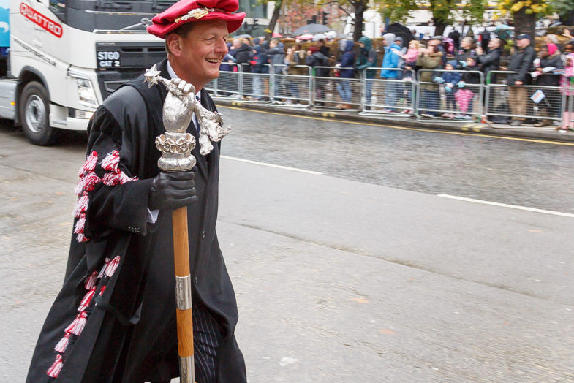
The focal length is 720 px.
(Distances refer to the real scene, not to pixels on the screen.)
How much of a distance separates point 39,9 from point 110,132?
368 inches

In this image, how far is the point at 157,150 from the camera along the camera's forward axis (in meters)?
2.56

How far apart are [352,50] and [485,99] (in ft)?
10.9

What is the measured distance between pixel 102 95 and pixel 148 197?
342 inches

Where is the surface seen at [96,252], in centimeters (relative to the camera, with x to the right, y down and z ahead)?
(-67, 21, 249)

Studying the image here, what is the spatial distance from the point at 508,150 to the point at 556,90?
2094mm

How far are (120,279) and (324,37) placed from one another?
15305 mm

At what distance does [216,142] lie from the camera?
107 inches

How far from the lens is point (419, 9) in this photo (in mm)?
26743

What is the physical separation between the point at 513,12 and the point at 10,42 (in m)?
10.6

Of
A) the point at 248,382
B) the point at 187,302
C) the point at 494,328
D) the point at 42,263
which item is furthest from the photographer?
the point at 42,263

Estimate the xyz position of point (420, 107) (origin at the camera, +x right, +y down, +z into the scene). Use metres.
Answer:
(2.73, -1.73, 14.81)

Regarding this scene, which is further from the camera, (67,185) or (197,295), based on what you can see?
(67,185)

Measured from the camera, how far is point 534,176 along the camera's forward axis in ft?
32.1

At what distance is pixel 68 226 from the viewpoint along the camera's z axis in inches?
268

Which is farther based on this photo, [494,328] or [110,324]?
[494,328]

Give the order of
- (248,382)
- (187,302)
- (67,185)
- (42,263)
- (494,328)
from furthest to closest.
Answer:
(67,185)
(42,263)
(494,328)
(248,382)
(187,302)

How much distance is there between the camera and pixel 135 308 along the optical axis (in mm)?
2519

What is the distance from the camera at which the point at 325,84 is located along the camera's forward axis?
650 inches

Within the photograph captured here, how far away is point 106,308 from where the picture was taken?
2438mm

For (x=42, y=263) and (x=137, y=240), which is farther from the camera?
(x=42, y=263)

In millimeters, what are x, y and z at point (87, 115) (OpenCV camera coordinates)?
(-3017, -1155, 10733)

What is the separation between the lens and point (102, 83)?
34.8ft
